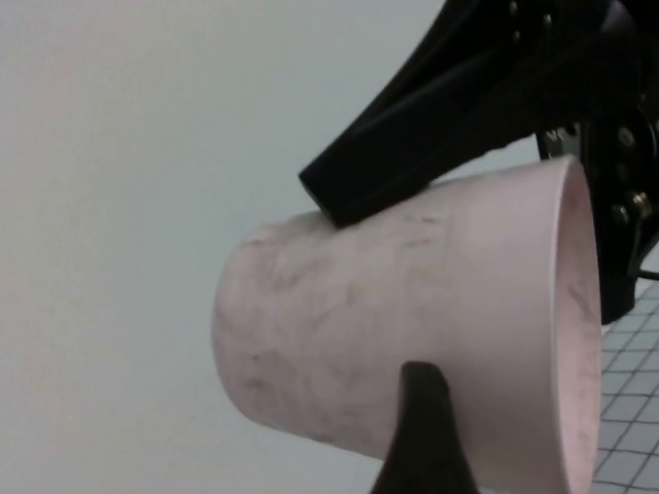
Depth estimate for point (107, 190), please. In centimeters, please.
Approx. 41.4 centimeters
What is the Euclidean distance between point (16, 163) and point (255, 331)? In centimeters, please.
Approx. 30.4 centimeters
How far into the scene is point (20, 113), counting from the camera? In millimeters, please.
Approx. 385 millimeters
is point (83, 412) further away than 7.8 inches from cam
Yes
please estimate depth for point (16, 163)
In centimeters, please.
Approx. 38.6 centimeters
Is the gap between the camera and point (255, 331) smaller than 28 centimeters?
Yes
